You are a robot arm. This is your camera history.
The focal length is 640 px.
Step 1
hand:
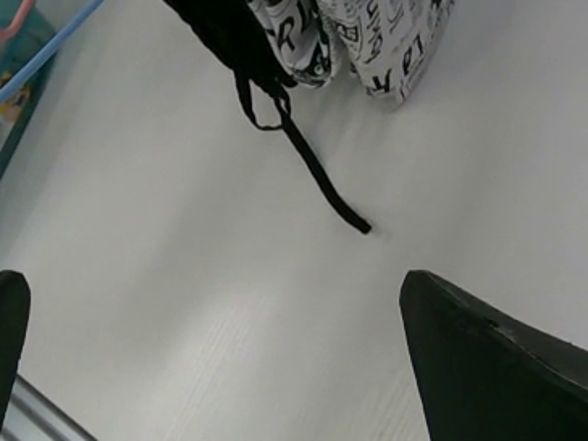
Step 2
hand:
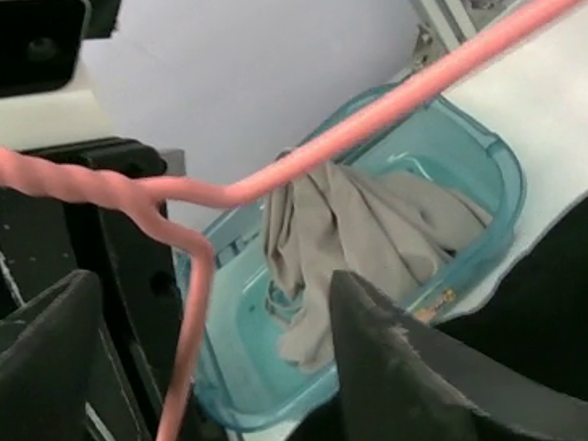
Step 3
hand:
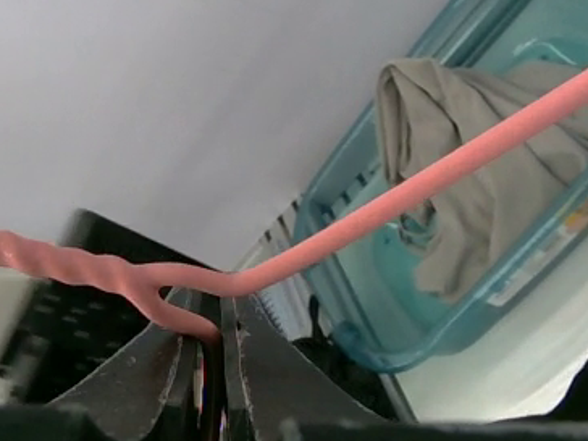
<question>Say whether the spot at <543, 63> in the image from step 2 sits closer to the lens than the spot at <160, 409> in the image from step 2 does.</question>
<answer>No.</answer>
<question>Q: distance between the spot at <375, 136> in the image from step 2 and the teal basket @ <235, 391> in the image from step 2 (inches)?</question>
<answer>I'd say 13.1 inches.</answer>
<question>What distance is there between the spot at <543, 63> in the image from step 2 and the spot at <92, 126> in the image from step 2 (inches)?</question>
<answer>Just about 24.0 inches.</answer>
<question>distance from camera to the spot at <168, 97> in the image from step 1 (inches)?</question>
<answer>Around 24.6 inches.</answer>
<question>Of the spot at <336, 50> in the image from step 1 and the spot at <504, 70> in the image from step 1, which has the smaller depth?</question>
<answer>The nearer one is the spot at <336, 50> in the image from step 1.</answer>
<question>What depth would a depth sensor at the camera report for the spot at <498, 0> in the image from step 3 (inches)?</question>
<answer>Around 25.8 inches.</answer>
